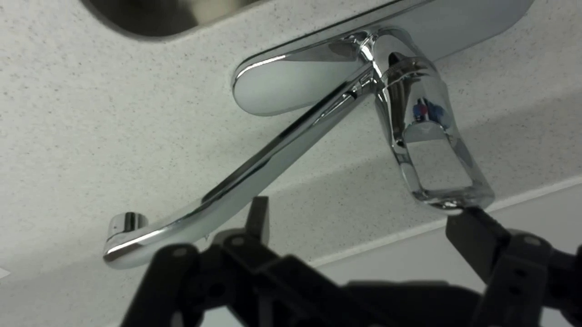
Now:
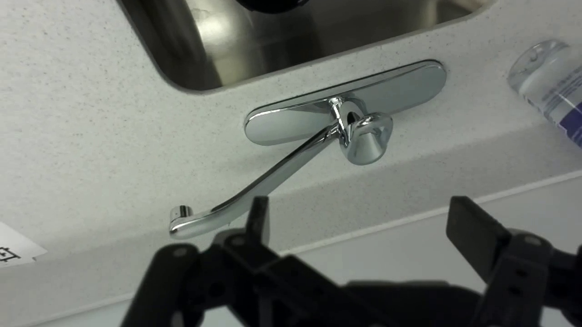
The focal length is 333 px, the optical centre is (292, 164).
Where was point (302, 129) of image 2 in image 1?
[316, 89]
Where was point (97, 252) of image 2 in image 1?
[69, 271]
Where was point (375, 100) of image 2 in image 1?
[427, 32]
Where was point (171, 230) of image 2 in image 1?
[106, 255]
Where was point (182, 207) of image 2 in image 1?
[128, 215]
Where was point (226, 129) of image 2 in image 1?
[207, 95]
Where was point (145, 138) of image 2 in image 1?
[93, 116]
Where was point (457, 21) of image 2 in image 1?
out of view
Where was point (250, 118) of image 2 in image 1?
[238, 74]
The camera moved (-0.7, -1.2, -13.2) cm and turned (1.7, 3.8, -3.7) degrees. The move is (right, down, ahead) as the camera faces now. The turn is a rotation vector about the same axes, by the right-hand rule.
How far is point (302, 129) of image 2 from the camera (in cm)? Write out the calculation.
In image 1: (316, 89)
Lens distortion: small
Corrected for the turn = (316, 89) rotated by (-1.7, -3.8, 3.7) degrees = (298, 100)
Disparity in y = 100 - 129 = -29 px
Pixels from centre = 100 - 164 = -64 px
Depth = (focal length · move down - pixels from centre · move ahead) / disparity = (333 · (-1.2) - (-64) · (-13.2)) / (-29) = (-399.6 - 844.8) / (-29) = -1244.4 / (-29) = 42.9 cm
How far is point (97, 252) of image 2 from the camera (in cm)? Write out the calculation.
In image 1: (69, 271)
Lens distortion: small
Corrected for the turn = (69, 271) rotated by (-1.7, -3.8, 3.7) degrees = (26, 271)
Disparity in x = 26 - 97 = -71 px
Pixels from centre = 26 - 292 = -266 px
Depth = (focal length · move right - pixels from centre · move ahead) / disparity = (333 · (-0.7) - (-266) · (-13.2)) / (-71) = (-233.1 - 3511.2) / (-71) = -3744.3 / (-71) = 52.7 cm
